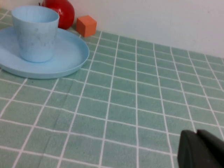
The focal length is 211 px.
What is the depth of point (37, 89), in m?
0.354
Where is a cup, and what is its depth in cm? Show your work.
Pixel: (35, 33)
Edge pixels: (17, 33), (56, 33)
Apparent span = 56 - 17 = 39 px
True span ~ 6.5 cm
Distance = focal length * true span / apparent span = 211 * 6.5 / 39 = 35.2 cm
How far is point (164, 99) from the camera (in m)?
0.409
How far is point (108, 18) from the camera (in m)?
0.566
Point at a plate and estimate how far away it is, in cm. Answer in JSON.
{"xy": [67, 58], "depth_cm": 44.3}
